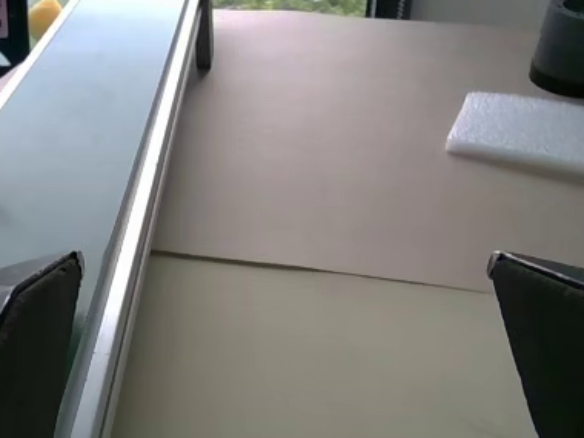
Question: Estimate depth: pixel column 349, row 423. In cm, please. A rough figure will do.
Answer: 23cm

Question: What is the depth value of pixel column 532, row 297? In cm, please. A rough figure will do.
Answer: 10cm

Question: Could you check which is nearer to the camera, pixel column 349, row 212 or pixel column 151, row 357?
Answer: pixel column 151, row 357

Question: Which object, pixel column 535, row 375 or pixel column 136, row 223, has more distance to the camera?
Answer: pixel column 136, row 223

